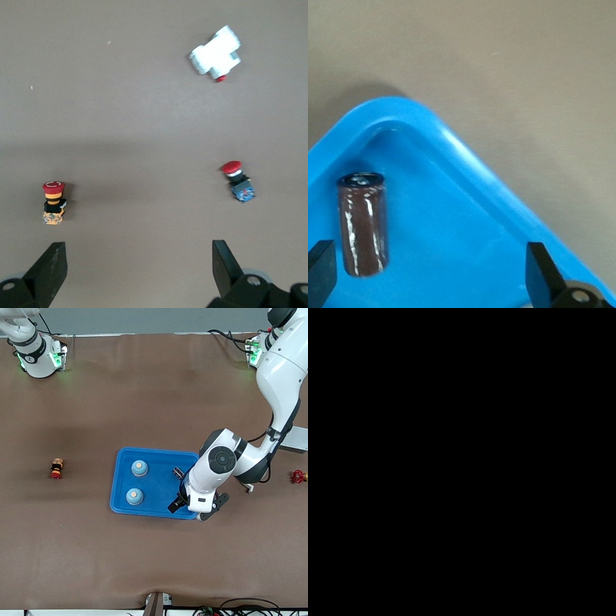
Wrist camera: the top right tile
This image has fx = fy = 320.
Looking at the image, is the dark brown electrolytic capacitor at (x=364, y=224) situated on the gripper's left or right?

left

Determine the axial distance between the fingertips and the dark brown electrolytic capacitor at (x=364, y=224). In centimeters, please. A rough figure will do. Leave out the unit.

3

